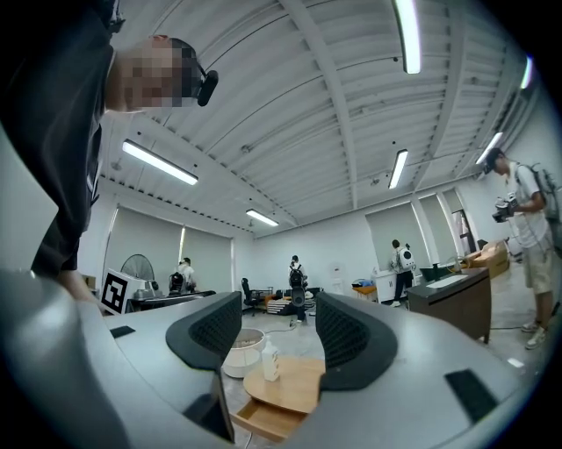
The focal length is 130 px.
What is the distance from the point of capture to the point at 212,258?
3.691m

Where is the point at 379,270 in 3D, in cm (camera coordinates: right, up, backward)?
(271.9, -111.9, -292.7)

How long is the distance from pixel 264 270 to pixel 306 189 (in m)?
3.208

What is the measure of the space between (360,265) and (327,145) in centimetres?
311.6

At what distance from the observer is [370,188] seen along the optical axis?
287.7 cm

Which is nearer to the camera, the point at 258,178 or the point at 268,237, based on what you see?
the point at 258,178

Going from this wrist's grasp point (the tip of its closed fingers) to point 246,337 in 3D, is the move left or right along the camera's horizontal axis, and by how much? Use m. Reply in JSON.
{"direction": "left", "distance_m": 0.458}

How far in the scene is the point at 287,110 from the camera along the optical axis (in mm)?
1268

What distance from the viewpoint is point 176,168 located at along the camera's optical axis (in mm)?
1464

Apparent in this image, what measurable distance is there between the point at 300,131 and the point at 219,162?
4.330ft

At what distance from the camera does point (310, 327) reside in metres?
2.224

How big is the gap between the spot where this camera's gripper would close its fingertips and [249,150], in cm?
211.0

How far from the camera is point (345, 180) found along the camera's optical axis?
8.471ft

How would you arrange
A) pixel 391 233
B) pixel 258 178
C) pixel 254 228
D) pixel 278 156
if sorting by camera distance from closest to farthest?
pixel 278 156, pixel 258 178, pixel 391 233, pixel 254 228

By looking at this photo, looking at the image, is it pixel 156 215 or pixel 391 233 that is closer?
pixel 156 215

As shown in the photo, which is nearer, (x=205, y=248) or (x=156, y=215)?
(x=156, y=215)

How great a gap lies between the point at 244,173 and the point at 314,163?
125.0cm

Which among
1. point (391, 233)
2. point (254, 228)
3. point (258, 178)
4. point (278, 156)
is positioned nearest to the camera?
point (278, 156)

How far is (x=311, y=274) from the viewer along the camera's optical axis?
3849 millimetres

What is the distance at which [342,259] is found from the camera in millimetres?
3517

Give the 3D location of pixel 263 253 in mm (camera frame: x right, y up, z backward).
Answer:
(-516, -917, -4885)

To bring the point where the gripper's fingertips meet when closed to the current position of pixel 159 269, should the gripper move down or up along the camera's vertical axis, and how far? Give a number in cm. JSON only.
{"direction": "down", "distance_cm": 90.1}

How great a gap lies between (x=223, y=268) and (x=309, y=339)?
10.413 feet

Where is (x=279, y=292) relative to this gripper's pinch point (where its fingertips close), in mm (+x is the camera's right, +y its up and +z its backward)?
(75, -2056, -4005)

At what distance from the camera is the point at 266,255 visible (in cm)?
481.0

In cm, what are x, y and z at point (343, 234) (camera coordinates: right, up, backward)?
(196.0, -17.9, -368.1)

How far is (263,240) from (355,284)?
11.184ft
